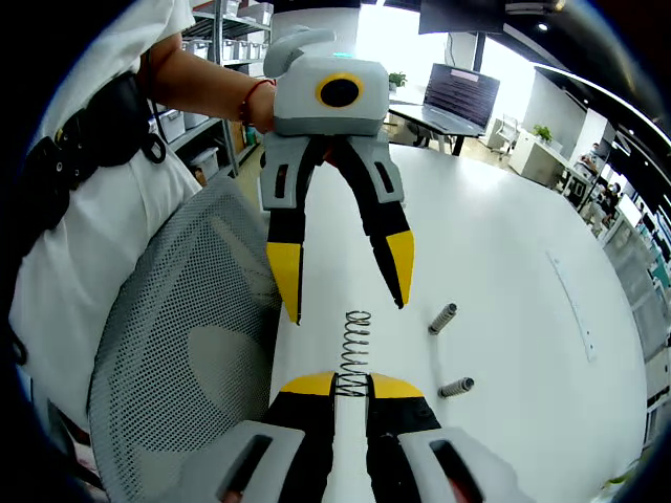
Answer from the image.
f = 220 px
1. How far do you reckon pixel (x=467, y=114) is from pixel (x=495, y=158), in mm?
I'd say 3305 mm.
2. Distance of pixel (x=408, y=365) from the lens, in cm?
23.3 cm from the camera.
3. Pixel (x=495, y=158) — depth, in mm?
2819 mm.
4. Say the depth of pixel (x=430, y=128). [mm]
Depth: 554 mm.
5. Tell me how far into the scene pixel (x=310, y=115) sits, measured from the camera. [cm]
About 11.3 cm from the camera.
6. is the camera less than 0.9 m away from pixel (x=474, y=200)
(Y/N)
Y.
